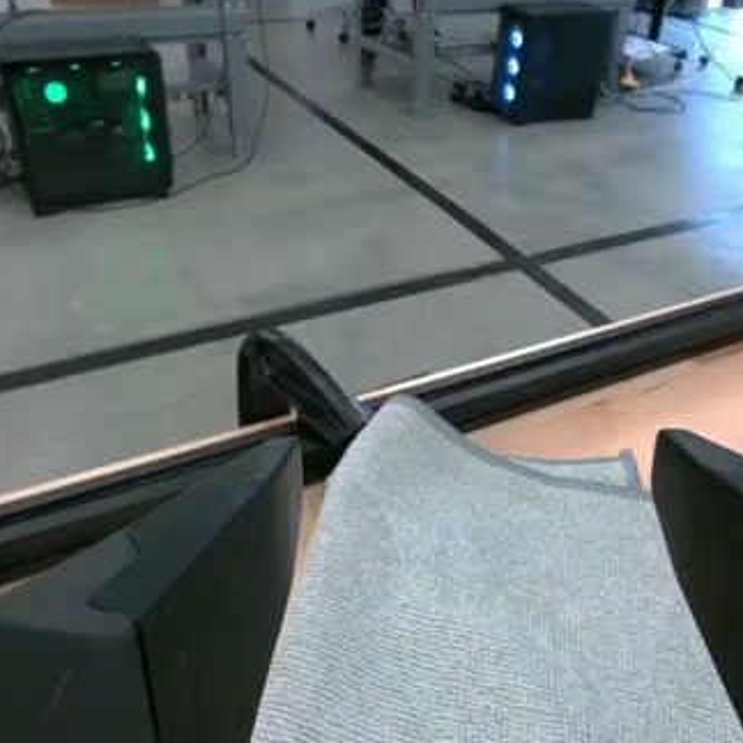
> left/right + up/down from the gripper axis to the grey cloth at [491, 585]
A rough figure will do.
Right by 2 centimetres, down by 11 centimetres.
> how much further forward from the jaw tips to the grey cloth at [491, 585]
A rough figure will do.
About 11 centimetres.
